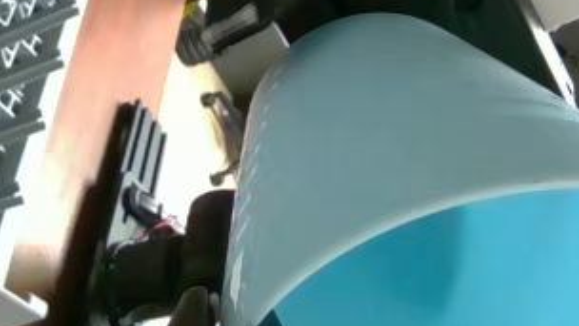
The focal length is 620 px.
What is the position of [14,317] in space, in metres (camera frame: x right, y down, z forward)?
(-0.143, 0.080, 0.317)

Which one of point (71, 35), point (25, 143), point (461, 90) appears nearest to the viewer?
point (461, 90)

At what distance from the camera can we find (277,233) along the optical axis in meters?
0.078

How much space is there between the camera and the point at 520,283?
0.124m

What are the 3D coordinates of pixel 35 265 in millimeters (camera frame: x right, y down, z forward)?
(-192, 78, 460)

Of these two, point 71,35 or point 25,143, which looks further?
point 71,35

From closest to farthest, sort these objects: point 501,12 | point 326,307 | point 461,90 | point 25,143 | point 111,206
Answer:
point 461,90
point 326,307
point 501,12
point 25,143
point 111,206

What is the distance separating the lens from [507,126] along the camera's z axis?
0.260 ft

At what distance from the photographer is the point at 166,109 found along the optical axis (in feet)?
2.410

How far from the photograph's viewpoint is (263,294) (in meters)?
0.073

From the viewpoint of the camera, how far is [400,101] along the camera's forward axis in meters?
0.092

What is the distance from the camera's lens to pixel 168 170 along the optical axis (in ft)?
2.179

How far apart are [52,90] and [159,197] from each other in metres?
0.181

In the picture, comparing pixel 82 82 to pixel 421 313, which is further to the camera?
pixel 82 82

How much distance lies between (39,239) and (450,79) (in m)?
0.439

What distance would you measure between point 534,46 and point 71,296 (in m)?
0.424

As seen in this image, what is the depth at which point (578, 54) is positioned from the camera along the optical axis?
0.863 feet

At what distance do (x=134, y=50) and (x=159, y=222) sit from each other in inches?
8.58

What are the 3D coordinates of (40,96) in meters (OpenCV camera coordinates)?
(-0.188, -0.050, 0.450)

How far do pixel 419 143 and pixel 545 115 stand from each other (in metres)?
0.018

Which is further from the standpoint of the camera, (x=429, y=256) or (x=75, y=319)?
(x=75, y=319)

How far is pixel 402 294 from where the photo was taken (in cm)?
13.1

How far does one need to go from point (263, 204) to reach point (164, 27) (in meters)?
0.721
